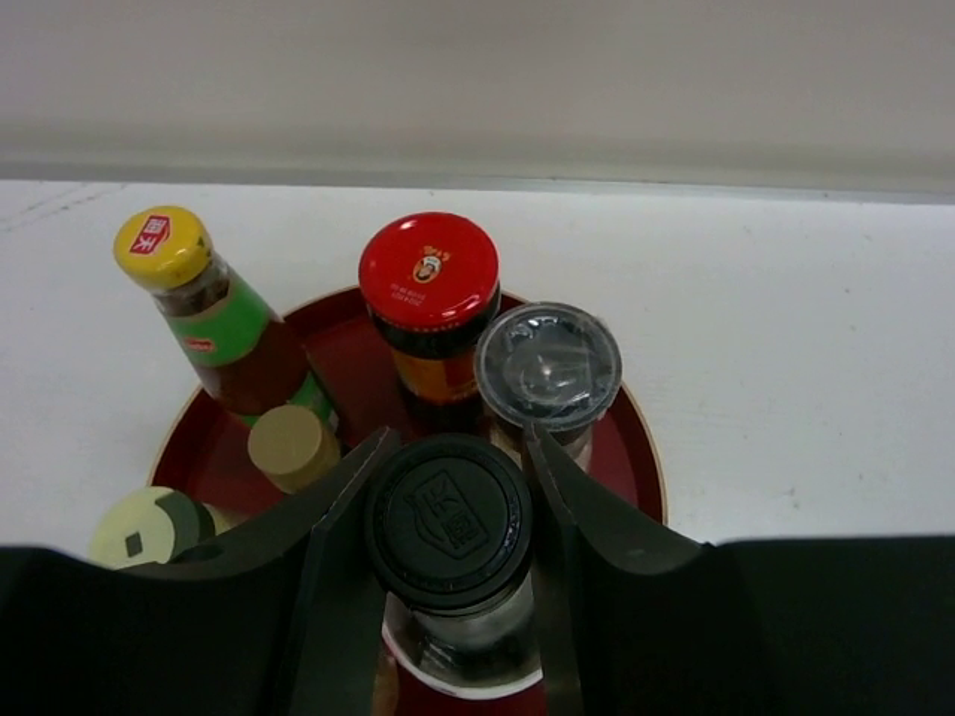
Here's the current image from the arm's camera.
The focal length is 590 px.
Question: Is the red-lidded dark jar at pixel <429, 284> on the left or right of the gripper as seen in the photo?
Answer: Left.

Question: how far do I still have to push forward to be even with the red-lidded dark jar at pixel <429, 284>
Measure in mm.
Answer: 119 mm.

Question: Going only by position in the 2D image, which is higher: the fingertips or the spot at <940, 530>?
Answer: The fingertips.

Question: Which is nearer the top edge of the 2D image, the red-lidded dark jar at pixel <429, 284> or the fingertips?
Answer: The red-lidded dark jar at pixel <429, 284>.

